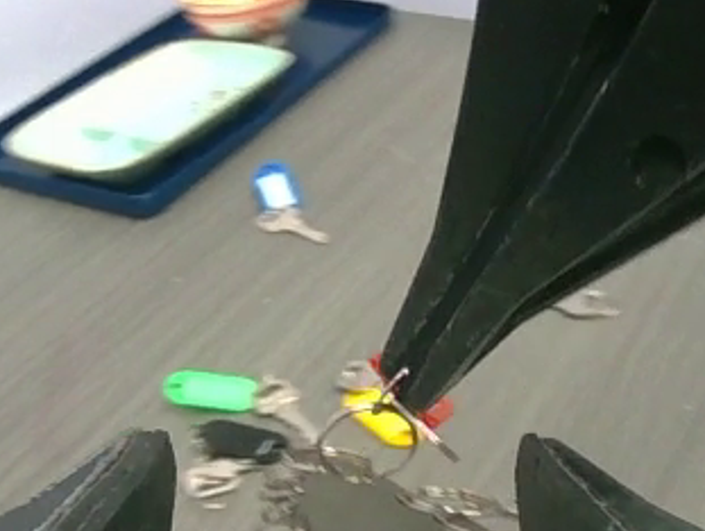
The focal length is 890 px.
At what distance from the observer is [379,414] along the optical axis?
0.423 meters

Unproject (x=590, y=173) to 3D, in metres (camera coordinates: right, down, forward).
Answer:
(0.036, -0.014, 0.135)

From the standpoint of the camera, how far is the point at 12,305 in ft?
1.774

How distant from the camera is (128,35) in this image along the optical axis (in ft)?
2.791

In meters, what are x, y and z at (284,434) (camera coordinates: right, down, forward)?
(-0.033, 0.082, 0.427)

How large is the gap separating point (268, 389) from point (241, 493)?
0.066m

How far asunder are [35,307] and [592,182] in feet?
1.514

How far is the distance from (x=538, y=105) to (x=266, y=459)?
0.305 metres

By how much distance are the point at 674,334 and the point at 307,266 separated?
213 mm

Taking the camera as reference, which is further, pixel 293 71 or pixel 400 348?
pixel 293 71

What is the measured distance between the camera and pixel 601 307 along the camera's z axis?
0.476m

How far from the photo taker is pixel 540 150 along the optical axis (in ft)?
0.461

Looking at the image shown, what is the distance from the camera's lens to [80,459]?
428 mm

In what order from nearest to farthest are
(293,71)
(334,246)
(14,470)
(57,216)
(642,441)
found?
(642,441), (14,470), (334,246), (57,216), (293,71)

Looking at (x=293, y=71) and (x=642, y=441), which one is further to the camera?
(x=293, y=71)

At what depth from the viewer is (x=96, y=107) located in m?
0.708

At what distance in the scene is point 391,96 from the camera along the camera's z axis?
713 millimetres

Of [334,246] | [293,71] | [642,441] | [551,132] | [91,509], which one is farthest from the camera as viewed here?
[293,71]

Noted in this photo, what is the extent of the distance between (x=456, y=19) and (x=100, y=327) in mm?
474

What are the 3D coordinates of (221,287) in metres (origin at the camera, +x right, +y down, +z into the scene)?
(-0.078, 0.013, 0.532)

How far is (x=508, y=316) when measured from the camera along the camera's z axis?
162mm

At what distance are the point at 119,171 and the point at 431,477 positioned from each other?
33.0cm
